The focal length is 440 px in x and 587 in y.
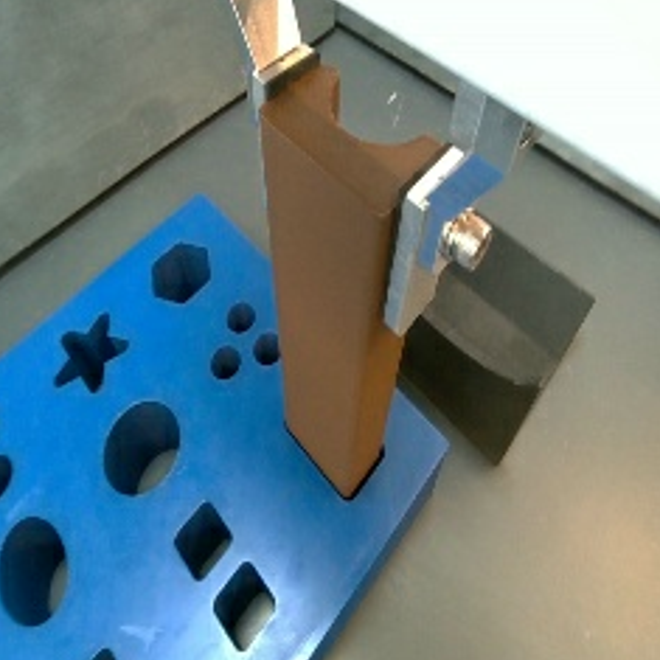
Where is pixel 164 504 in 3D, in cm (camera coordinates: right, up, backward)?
(-8.6, -6.8, -22.4)

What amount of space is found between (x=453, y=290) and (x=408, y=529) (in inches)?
5.59

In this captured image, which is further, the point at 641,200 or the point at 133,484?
the point at 641,200

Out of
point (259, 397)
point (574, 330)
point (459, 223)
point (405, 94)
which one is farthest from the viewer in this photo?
point (405, 94)

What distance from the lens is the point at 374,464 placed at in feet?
0.782

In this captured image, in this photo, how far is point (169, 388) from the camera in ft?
0.835

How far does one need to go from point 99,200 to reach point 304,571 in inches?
13.23

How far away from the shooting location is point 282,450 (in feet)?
0.776

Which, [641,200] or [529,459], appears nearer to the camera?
[529,459]

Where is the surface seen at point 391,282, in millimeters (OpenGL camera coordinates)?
(18, 10, -129)

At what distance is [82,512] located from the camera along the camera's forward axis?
222 mm

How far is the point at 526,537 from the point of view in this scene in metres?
0.265

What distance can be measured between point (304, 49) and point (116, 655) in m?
0.205

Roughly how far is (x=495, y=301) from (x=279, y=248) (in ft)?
0.737

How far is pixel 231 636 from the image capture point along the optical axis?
0.772 feet

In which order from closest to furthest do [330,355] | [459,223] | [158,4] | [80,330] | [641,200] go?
[459,223], [330,355], [80,330], [641,200], [158,4]

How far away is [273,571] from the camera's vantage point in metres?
0.209

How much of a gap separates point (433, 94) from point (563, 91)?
1.436 ft

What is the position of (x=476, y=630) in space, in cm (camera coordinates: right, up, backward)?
(8.0, -12.4, -24.2)

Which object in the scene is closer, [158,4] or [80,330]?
[80,330]

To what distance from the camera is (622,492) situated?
0.276 metres

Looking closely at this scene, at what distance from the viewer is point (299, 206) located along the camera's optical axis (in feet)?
0.441

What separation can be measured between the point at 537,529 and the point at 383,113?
1.076 feet
